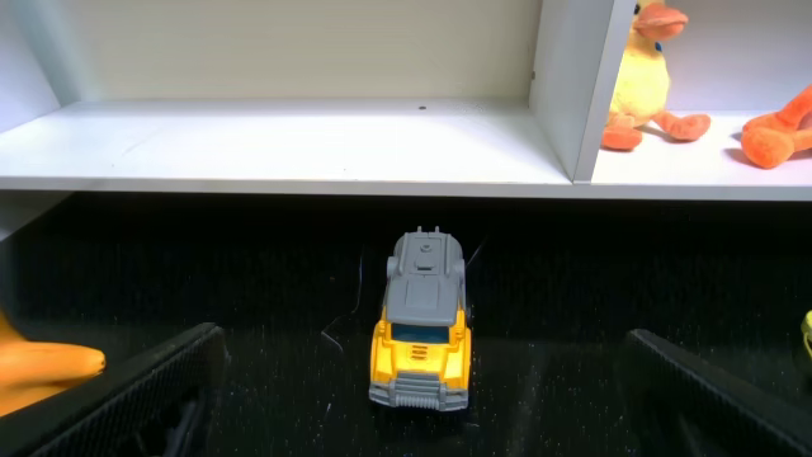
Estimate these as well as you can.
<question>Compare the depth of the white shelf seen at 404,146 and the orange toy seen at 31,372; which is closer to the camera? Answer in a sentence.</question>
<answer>The closer one is the orange toy.</answer>
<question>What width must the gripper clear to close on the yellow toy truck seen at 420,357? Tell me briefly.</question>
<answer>Looks like 5.1 centimeters.</answer>
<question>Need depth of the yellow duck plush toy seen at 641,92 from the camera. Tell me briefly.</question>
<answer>Depth: 32.0 centimeters.</answer>
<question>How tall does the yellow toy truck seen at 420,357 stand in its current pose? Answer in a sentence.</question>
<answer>It stands 7.2 centimeters high.</answer>
